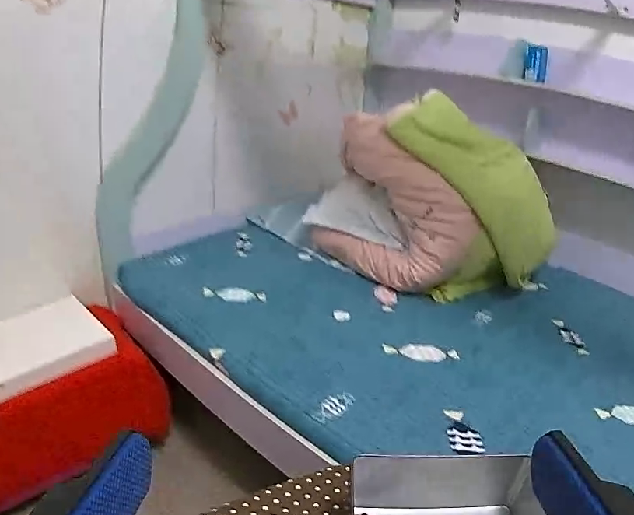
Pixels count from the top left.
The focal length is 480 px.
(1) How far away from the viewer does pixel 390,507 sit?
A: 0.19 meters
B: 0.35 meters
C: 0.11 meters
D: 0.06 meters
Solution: B
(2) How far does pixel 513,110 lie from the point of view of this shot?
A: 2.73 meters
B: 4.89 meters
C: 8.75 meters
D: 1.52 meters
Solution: D
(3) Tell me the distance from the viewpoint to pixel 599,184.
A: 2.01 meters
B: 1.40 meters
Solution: B
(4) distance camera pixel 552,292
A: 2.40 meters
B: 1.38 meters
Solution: B
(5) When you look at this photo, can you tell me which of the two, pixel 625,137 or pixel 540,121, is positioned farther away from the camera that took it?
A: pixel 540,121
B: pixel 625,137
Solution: A
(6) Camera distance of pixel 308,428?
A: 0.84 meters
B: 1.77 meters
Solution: A
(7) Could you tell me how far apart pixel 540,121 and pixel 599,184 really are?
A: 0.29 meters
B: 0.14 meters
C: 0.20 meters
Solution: A
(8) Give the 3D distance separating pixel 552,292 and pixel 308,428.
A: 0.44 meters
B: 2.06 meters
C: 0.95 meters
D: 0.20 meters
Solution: C
